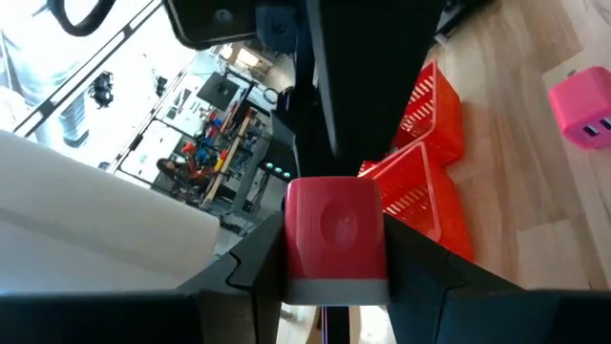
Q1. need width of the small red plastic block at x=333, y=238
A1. Around 28 mm

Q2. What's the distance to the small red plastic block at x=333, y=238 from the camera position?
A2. Around 86 mm

